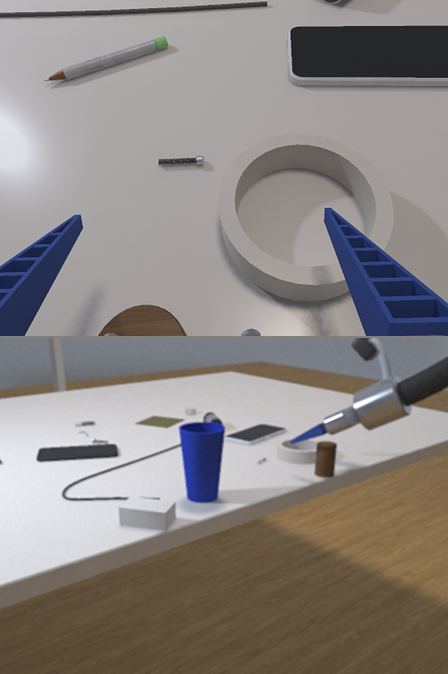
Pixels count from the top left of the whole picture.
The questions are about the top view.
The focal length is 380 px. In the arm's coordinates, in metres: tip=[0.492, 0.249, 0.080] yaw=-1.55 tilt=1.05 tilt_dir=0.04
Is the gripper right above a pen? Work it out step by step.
Pen: at (109, 59)
Going straight down, the gripper lands at: (214, 266)
Gap right in the picture ≈ -0.090 m
Gap up in the picture ≈ 0.181 m
Picture right, in the arm's axes = (cos(yaw), sin(yaw)) = (cos(-1.55), sin(-1.55)) = (0.021, -1.000)
Picture up, in the arm's axes = (-sin(yaw), cos(yaw)) = (1.000, 0.021)
Move = gap right * picture right + gap up * picture up = -0.090 * (0.021, -1.000) + 0.181 * (1.000, 0.021) = (0.179, 0.094) m
Target = tip + move = (0.492, 0.249) + (0.179, 0.094) = (0.671, 0.343) m
Length of the move = sqrt(0.179^2 + 0.094^2) = 0.202 m
Lined up (within 0.02 m)? 0.202 >= 0.02, so no
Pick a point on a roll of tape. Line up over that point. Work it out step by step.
Roll of tape: at (311, 158)
Going straight down, the gripper lands at: (214, 266)
Gap right in the picture ≈ 0.061 m
Gap up in the picture ≈ 0.063 m
Picture right, in the arm's axes = (cos(yaw), sin(yaw)) = (cos(-1.55), sin(-1.55)) = (0.021, -1.000)
Picture up, in the arm's axes = (-sin(yaw), cos(yaw)) = (1.000, 0.021)
Move = gap right * picture right + gap up * picture up = 0.061 * (0.021, -1.000) + 0.063 * (1.000, 0.021) = (0.064, -0.060) m
Target = tip + move = (0.492, 0.249) + (0.064, -0.060) = (0.556, 0.189) m
Length of the move = sqrt(0.064^2 + (-0.060)^2) = 0.088 m
Already lined up (within 0.02 m)? 0.088 >= 0.02, so no
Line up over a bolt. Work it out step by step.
Bolt: at (183, 161)
Going straight down, the gripper lands at: (214, 266)
Gap right in the picture ≈ -0.022 m
Gap up in the picture ≈ 0.071 m
Picture right, in the arm's axes = (cos(yaw), sin(yaw)) = (cos(-1.55), sin(-1.55)) = (0.021, -1.000)
Picture up, in the arm's axes = (-sin(yaw), cos(yaw)) = (1.000, 0.021)
Move = gap right * picture right + gap up * picture up = -0.022 * (0.021, -1.000) + 0.071 * (1.000, 0.021) = (0.071, 0.023) m
Target = tip + move = (0.492, 0.249) + (0.071, 0.023) = (0.563, 0.272) m
Length of the move = sqrt(0.071^2 + 0.023^2) = 0.075 m
Already lined up (within 0.02 m)? 0.075 >= 0.02, so no
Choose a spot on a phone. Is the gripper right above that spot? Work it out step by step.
Phone: at (383, 56)
Going straight down, the gripper lands at: (214, 266)
Gap right in the picture ≈ 0.135 m
Gap up in the picture ≈ 0.163 m
Picture right, in the arm's axes = (cos(yaw), sin(yaw)) = (cos(-1.55), sin(-1.55)) = (0.021, -1.000)
Picture up, in the arm's axes = (-sin(yaw), cos(yaw)) = (1.000, 0.021)
Move = gap right * picture right + gap up * picture up = 0.135 * (0.021, -1.000) + 0.163 * (1.000, 0.021) = (0.166, -0.132) m
Target = tip + move = (0.492, 0.249) + (0.166, -0.132) = (0.658, 0.117) m
Length of the move = sqrt(0.166^2 + (-0.132)^2) = 0.212 m
Lined up (within 0.02 m)? 0.212 >= 0.02, so no
